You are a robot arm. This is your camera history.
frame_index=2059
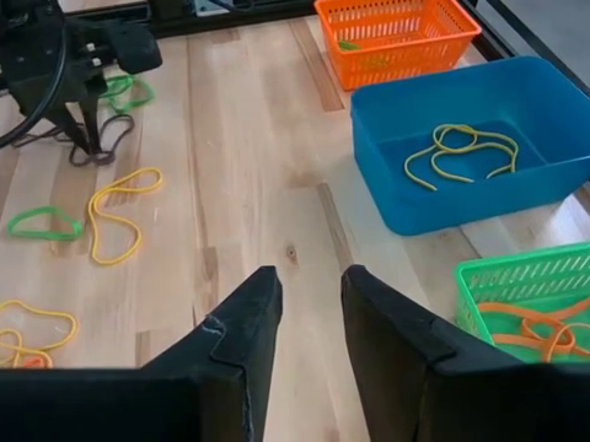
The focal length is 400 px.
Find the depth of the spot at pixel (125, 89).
I'd estimate 46.3 cm.
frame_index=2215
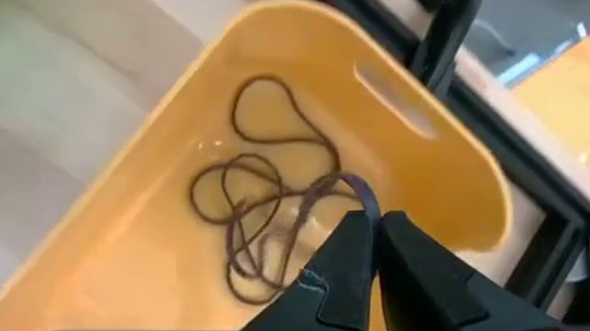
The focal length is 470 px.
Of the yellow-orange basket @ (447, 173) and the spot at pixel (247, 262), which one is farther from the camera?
Looks like the spot at pixel (247, 262).
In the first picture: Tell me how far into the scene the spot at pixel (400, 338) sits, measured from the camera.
7.1 cm or so.
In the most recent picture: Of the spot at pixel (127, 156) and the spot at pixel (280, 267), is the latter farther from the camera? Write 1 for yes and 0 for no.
1
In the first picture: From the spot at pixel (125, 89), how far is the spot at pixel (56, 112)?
Looks like 12.5 cm.
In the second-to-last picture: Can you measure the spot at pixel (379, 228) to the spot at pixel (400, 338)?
Somewhere around 27.6 cm.
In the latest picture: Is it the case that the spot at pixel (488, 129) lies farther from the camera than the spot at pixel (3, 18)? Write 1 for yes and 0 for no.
1
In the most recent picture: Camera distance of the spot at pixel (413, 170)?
23.2 cm, roughly.
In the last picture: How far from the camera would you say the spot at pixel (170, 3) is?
Roughly 23.4 cm.
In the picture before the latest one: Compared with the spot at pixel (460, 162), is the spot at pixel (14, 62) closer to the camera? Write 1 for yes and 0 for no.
1
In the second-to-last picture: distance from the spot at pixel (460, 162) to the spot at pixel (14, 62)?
38.3 cm or so.
